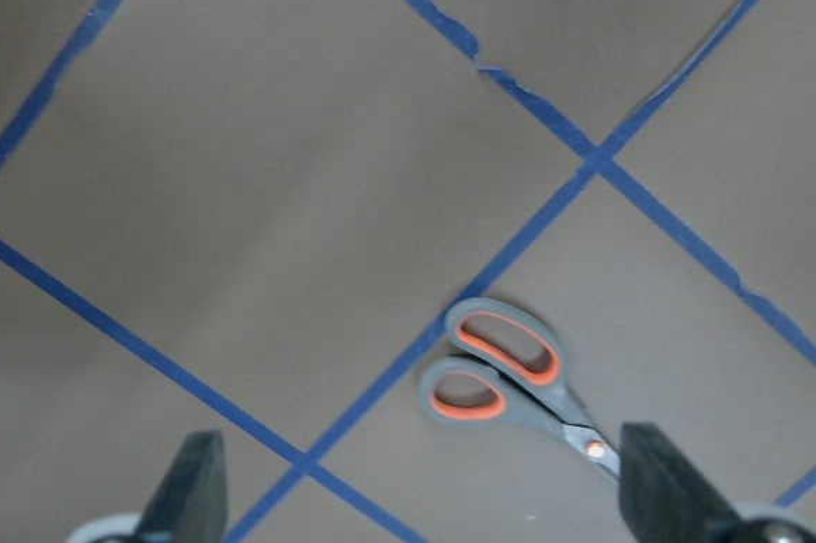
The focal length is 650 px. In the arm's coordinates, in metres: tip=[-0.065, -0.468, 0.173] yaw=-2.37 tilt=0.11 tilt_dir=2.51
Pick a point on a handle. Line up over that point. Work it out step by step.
Handle: pixel (465, 392)
Spot straight below the gripper: (387, 244)
Error right in the picture ≈ 0.042 m
Error up in the picture ≈ -0.089 m
Picture right, in the arm's axes = (cos(yaw), sin(yaw)) = (cos(-2.37), sin(-2.37)) = (-0.717, -0.697)
Picture up, in the arm's axes = (-sin(yaw), cos(yaw)) = (0.697, -0.717)
Move = error right · picture right + error up · picture up = 0.042 · (-0.717, -0.697) + (-0.089) · (0.697, -0.717) = (-0.092, 0.035) m
Target = tip + move = (-0.065, -0.468) + (-0.092, 0.035) = (-0.157, -0.433) m
Distance to move = √((-0.092)² + 0.035²) = 0.098 m
Already lined up (within 0.02 m)? 0.098 ≥ 0.02, so no
